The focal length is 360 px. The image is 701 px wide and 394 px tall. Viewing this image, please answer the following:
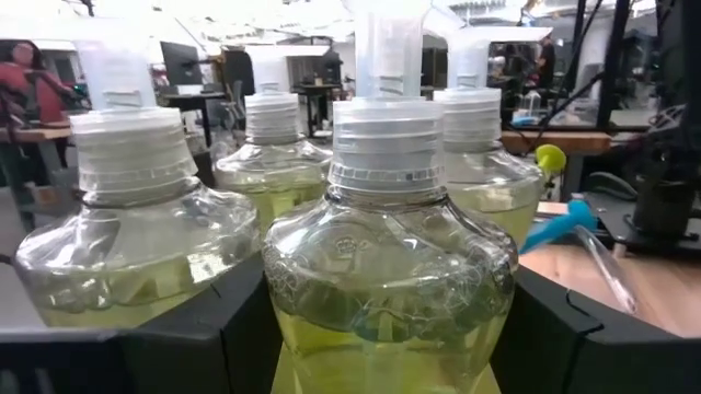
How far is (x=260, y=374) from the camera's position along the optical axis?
7.5 centimetres

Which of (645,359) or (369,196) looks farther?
(369,196)

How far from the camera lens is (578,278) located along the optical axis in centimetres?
42.1

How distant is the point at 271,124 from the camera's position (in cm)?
16.7

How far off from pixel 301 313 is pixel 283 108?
0.393 feet

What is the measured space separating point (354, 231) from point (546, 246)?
519mm

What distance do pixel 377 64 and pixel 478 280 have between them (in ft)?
0.153

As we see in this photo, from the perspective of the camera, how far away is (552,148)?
14.27 inches

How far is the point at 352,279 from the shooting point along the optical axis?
0.065 m

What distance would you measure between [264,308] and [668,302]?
460mm

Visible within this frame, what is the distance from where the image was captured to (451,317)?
0.068 meters

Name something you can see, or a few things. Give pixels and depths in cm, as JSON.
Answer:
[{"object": "soap bottle", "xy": [389, 274], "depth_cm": 6.5}]

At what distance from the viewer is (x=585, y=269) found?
0.438m

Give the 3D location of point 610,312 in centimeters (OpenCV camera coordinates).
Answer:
(4.8, 2.1, 6.6)

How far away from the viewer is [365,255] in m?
0.068

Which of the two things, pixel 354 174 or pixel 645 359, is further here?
pixel 354 174

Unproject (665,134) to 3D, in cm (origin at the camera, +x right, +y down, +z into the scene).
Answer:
(38.1, -8.1, 42.8)

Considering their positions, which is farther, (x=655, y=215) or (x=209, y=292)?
(x=655, y=215)
